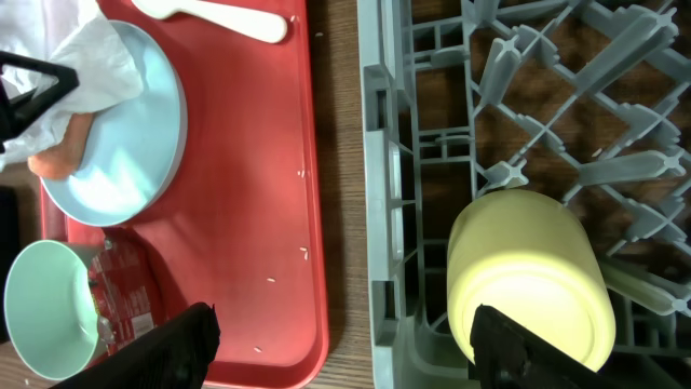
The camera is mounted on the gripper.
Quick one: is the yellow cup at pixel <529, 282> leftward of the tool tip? no
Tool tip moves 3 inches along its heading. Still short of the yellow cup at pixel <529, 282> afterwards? no
